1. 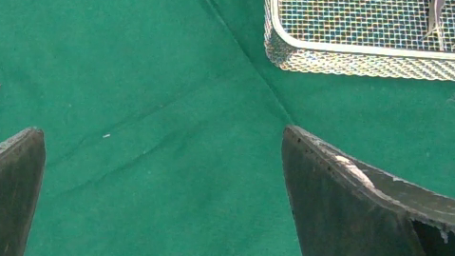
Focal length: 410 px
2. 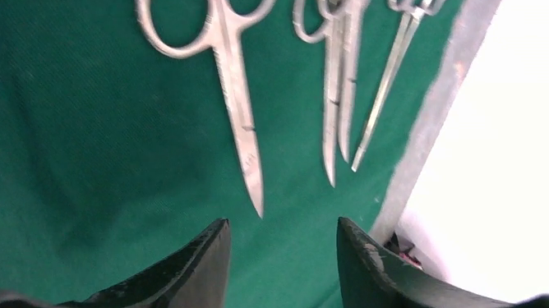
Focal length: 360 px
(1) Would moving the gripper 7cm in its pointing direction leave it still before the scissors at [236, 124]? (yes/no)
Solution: No
